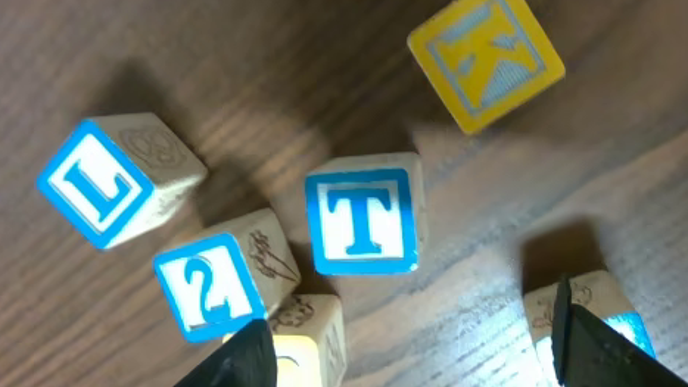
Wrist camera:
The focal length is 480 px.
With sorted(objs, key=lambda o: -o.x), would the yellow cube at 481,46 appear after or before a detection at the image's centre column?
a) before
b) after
a
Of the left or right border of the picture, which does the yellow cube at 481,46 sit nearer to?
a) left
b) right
b
